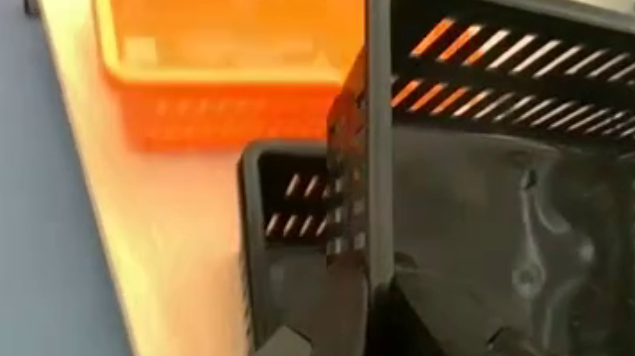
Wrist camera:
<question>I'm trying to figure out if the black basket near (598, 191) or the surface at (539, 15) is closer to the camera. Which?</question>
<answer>surface at (539, 15)</answer>
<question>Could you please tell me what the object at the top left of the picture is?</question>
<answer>It is an orange plastic basket with slots in its side.</answer>
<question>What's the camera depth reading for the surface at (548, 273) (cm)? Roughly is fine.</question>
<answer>18</answer>
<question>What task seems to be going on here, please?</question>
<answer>The gripper seems to be reaching into or handling a container, though the exact task isn't clear.</answer>
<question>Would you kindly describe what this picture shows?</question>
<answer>A somewhat blurry close-up shows black slotted plastic baskets and an orange one on a pale surface, with something clear and shiny inside the large black basket on the right.</answer>
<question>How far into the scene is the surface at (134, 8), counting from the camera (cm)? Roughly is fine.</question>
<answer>26</answer>
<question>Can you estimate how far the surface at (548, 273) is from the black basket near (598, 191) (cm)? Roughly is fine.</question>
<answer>4</answer>
